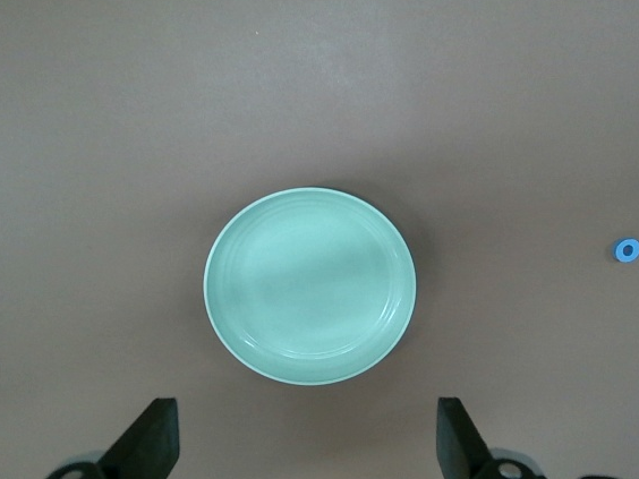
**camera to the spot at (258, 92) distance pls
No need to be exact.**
The camera is separated from the spot at (258, 92) by 389 millimetres.

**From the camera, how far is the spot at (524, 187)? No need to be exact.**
Measured from the camera, the spot at (524, 187) is 411 millimetres away.

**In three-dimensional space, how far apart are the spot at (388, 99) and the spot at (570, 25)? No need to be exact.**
The vector from the spot at (388, 99) to the spot at (570, 25) has a length of 171 millimetres.

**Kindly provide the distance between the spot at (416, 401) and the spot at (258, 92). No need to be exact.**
Straight-line distance, the spot at (416, 401) to the spot at (258, 92): 355 millimetres.

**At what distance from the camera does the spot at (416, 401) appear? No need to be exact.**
The estimated depth of the spot at (416, 401) from the camera is 472 millimetres.

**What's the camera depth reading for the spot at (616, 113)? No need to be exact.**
The spot at (616, 113) appears at a camera distance of 393 millimetres.

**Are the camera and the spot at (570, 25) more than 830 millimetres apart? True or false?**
false

